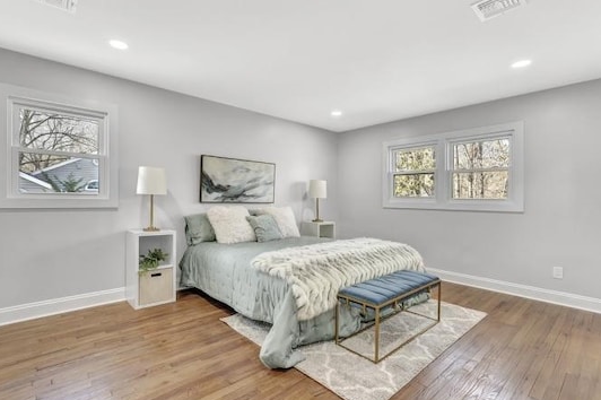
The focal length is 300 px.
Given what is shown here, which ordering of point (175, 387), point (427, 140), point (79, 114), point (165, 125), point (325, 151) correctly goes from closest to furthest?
point (175, 387)
point (79, 114)
point (165, 125)
point (427, 140)
point (325, 151)

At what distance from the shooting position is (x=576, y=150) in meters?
3.49

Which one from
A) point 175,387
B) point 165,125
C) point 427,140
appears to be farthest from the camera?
point 427,140

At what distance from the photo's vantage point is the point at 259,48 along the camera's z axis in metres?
2.59

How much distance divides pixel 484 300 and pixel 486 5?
2.99m

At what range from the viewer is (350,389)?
1.85 metres

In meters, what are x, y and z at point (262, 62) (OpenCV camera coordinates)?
(-0.36, -1.29, 2.87)

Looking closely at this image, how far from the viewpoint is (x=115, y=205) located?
123 inches

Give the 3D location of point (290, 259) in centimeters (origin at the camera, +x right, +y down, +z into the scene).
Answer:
(-9, 49, 252)

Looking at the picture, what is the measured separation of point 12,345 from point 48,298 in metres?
0.61

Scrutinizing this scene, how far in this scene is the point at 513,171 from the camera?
3870 millimetres

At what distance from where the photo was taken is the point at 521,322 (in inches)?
118

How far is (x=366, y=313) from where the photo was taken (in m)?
2.65

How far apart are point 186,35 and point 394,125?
3517mm

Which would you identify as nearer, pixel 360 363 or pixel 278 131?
pixel 360 363

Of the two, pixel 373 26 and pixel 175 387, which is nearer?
pixel 175 387

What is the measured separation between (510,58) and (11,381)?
447cm

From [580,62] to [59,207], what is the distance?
5.05m

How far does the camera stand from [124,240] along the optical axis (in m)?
3.21

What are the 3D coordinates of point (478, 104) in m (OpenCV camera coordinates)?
(2.30, -1.24, 4.14)

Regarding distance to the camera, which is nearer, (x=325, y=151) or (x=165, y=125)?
(x=165, y=125)

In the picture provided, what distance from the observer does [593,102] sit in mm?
3393

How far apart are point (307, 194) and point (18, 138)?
3.76m
